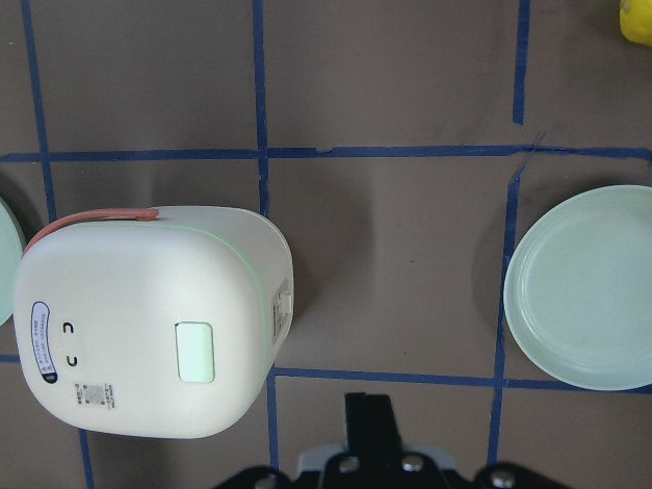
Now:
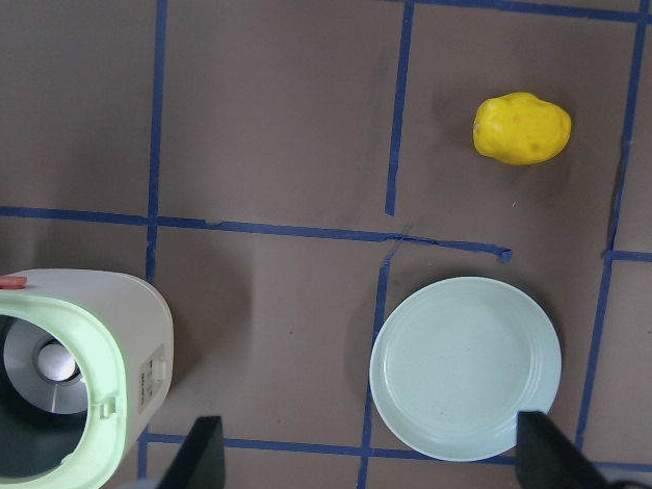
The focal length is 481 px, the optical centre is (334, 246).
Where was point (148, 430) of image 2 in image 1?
[275, 364]
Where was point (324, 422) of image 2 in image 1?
[453, 354]
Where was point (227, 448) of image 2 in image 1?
[353, 381]
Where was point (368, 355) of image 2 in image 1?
[499, 280]
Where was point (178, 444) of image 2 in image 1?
[304, 379]
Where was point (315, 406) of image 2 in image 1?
[442, 337]
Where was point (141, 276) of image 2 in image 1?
[257, 210]
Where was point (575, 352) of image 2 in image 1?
out of view
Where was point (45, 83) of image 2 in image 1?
[144, 19]
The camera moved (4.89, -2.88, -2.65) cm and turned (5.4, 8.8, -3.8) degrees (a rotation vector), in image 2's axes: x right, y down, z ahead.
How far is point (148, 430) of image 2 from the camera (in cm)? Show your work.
Match in image 1: (275, 364)
Lens distortion: small
Without the rotation = (275, 364) rotated by (-5.4, -8.8, 3.8) degrees = (185, 411)
Parallax in x = 185 - 148 = 37 px
Pixels from centre = 185 - 334 = -149 px
Depth = (focal length * move right - pixels from centre * move ahead) / parallax = (481 * 4.89 - (-149) * (-2.65)) / 37 = (2352.09 - 394.85) / 37 = 1957.24 / 37 = 52.9 cm
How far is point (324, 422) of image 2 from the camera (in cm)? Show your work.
Match in image 1: (453, 354)
Lens distortion: small
Without the rotation = (453, 354) rotated by (-5.4, -8.8, 3.8) degrees = (370, 405)
Parallax in x = 370 - 324 = 46 px
Pixels from centre = 370 - 334 = 36 px
Depth = (focal length * move right - pixels from centre * move ahead) / parallax = (481 * 4.89 - 36 * (-2.65)) / 46 = (2352.09 - (-95.4)) / 46 = 2447.49 / 46 = 53.2 cm
